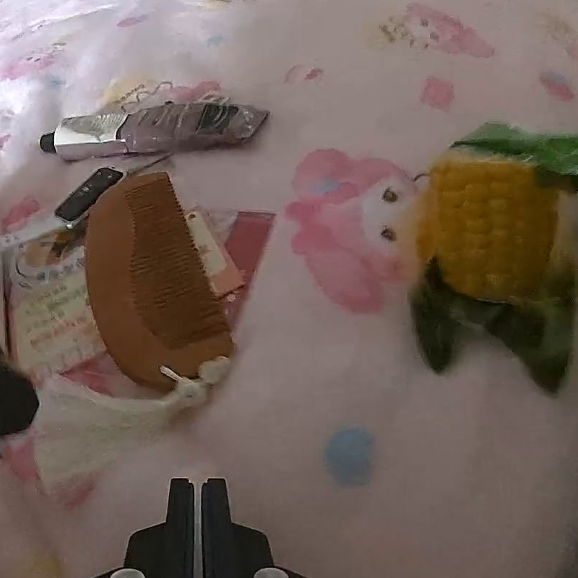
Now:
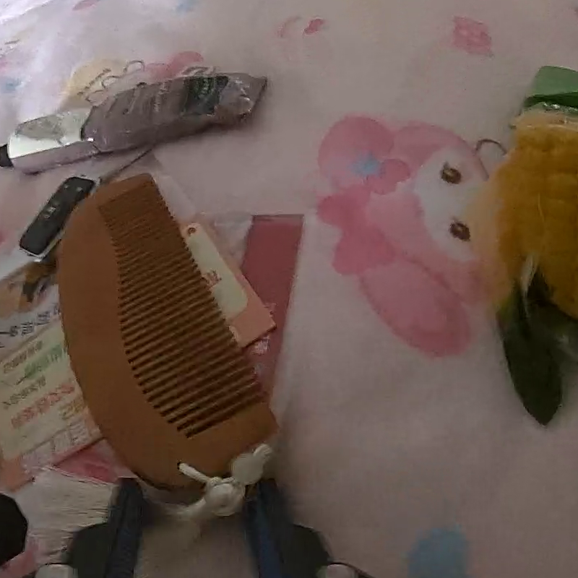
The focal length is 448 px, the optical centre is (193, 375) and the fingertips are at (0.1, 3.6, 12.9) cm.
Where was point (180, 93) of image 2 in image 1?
[199, 115]
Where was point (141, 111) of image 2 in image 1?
[167, 125]
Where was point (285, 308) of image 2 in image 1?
[252, 273]
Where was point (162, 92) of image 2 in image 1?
[185, 112]
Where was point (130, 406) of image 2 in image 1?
[129, 326]
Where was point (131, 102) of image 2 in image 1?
[160, 116]
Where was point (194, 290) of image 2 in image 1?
[188, 252]
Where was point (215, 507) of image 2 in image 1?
[184, 397]
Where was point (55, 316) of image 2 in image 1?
[78, 267]
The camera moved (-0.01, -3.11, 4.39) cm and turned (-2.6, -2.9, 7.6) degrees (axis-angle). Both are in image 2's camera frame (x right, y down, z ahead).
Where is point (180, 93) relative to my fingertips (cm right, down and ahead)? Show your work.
Match in image 1: (199, 115)
Lens distortion: too large to triangulate
Estimated depth ≈ 16.2 cm
Right of the camera ≈ -0.6 cm
Down from the camera ≈ -11.9 cm
Offset = (right, down, depth) − fingertips = (-0.6, -11.9, 16.2) − (0.1, 3.6, 12.9) = (-0.7, -15.5, 3.3) cm
Between the fingers? no
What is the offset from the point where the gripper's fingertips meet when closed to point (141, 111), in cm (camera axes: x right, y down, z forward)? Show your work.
Match in image 1: (167, 125)
Lens distortion: too large to triangulate
Estimated depth ≈ 16.6 cm
Right of the camera ≈ -2.2 cm
Down from the camera ≈ -11.2 cm
Offset = (right, down, depth) − fingertips = (-2.2, -11.2, 16.6) − (0.1, 3.6, 12.9) = (-2.3, -14.8, 3.7) cm
Between the fingers? no
